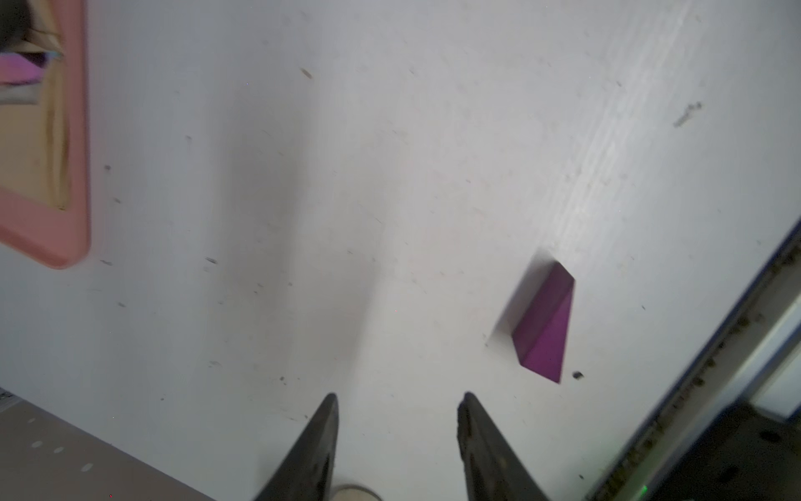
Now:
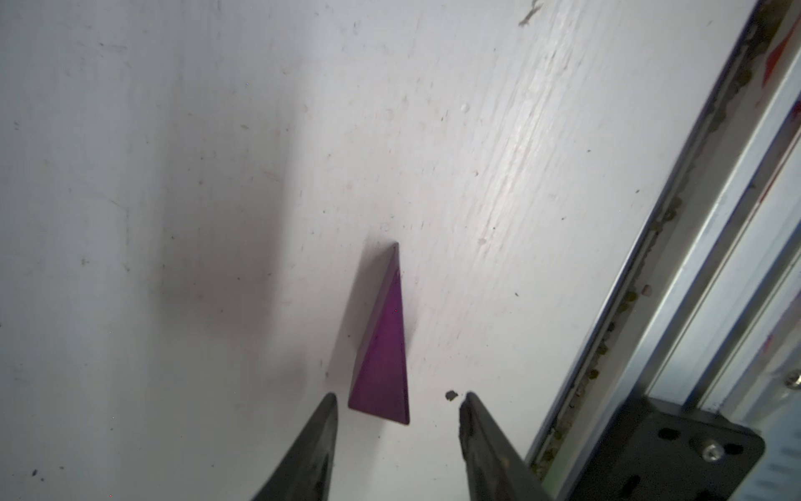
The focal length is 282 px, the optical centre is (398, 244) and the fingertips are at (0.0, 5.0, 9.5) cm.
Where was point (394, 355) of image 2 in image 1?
[558, 336]
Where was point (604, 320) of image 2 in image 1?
[715, 338]
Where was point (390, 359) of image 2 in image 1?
[555, 338]
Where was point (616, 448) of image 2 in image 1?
[717, 443]
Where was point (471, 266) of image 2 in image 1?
[610, 283]
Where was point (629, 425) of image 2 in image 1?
[730, 426]
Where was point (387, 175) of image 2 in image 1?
[557, 216]
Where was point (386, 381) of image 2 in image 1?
[549, 352]
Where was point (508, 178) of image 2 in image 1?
[649, 224]
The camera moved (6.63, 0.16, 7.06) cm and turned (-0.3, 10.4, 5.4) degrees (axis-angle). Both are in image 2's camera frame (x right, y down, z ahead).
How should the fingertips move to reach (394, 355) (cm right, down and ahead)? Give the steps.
Match in image 1: (558, 336)
Lens distortion: small
With the camera's turn undone = (558, 336) rotated by (0.3, -10.4, -5.4) degrees = (503, 315)
Disparity in x = 503 − 394 = 109 px
Pixels from centre = 503 − 398 = 105 px
Depth = (focal length × move right − pixels from centre × move ahead) ÷ disparity = (282 × 6.63 − 105 × 7.06) ÷ 109 = (1869.66 − 741.3) ÷ 109 = 1128.36 ÷ 109 = 10.4 cm
Right of the camera ≈ -0.2 cm
Down from the camera ≈ 3.8 cm
Offset = (right, down, depth) − fingertips = (-0.2, 3.8, 10.4) − (0.0, 5.0, 9.5) = (-0.2, -1.2, 0.9) cm
Is that point where the fingertips would close? maybe
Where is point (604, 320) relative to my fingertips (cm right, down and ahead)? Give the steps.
Match in image 1: (715, 338)
Lens distortion: small
With the camera's turn undone = (715, 338) rotated by (0.3, -10.4, -5.4) degrees = (623, 298)
Disparity in y = 298 − 320 = -22 px
Pixels from centre = 298 − 244 = 54 px
Depth = (focal length × move down − pixels from centre × move ahead) ÷ disparity = (282 × 0.16 − 54 × 7.06) ÷ (-22) = (45.12 − 381.24) ÷ (-22) = -336.12 ÷ (-22) = 15.3 cm
Right of the camera ≈ 11.2 cm
Down from the camera ≈ 3.8 cm
Offset = (right, down, depth) − fingertips = (11.2, 3.8, 15.3) − (0.0, 5.0, 9.5) = (11.2, -1.2, 5.8) cm
Is that point where the fingertips would close? no
